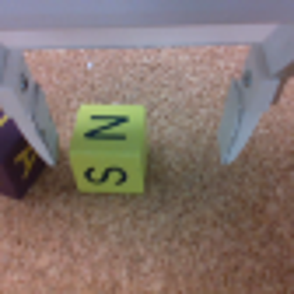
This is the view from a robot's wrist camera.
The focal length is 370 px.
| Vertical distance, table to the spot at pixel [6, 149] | 3.5 cm. |
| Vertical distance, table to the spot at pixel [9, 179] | 1.9 cm. |
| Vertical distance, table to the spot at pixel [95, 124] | 3.4 cm. |
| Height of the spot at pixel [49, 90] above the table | 0.0 cm. |
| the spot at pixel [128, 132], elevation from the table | 3.4 cm. |
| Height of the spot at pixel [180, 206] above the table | 0.0 cm. |
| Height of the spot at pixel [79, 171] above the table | 1.9 cm. |
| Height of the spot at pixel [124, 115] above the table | 3.4 cm. |
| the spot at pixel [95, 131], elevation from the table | 3.4 cm. |
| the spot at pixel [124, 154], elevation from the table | 3.2 cm. |
